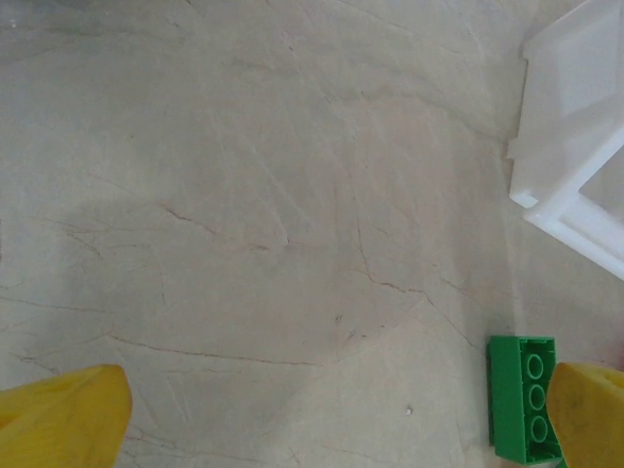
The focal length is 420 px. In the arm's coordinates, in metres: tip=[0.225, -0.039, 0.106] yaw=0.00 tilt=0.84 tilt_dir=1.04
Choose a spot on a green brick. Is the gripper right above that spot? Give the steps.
Green brick: pixel (522, 396)
Spot straight below the gripper: (223, 362)
Gap right in the picture ≈ 0.151 m
Gap up in the picture ≈ -0.021 m
Picture right, in the arm's axes = (cos(yaw), sin(yaw)) = (cos(0.00), sin(0.00)) = (1.000, 0.000)
Picture up, in the arm's axes = (-sin(yaw), cos(yaw)) = (0.000, 1.000)
Move = gap right × picture right + gap up × picture up = 0.151 × (1.000, 0.000) + (-0.021) × (0.000, 1.000) = (0.151, -0.021) m
Goal = tip + move = (0.225, -0.039) + (0.151, -0.021) = (0.376, -0.060) m
Distance to move = √(0.151² + (-0.021)²) = 0.152 m
Lined up (within 0.02 m)? 0.152 ≥ 0.02, so no
